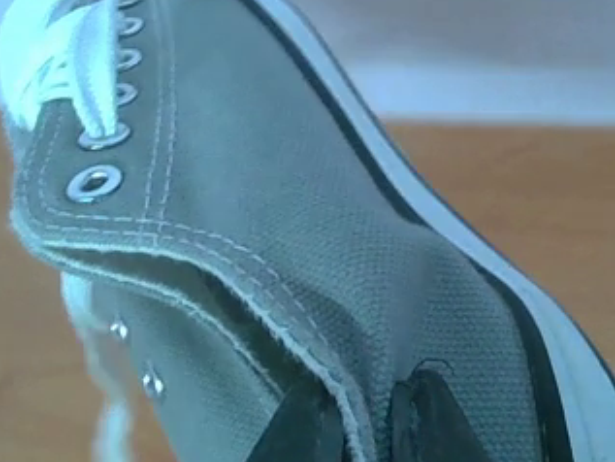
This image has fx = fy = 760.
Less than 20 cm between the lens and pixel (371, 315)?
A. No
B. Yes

B.

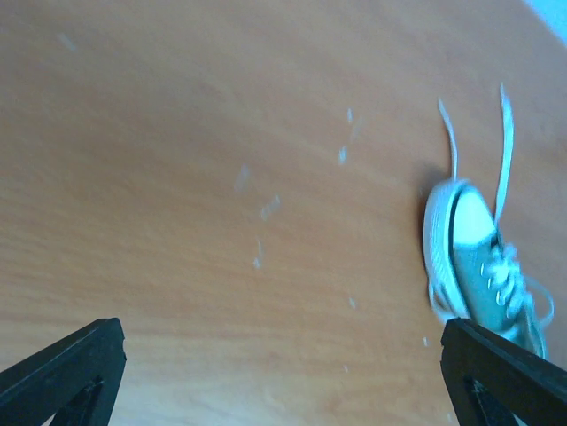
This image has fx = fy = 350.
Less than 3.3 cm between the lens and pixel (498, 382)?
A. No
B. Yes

A.

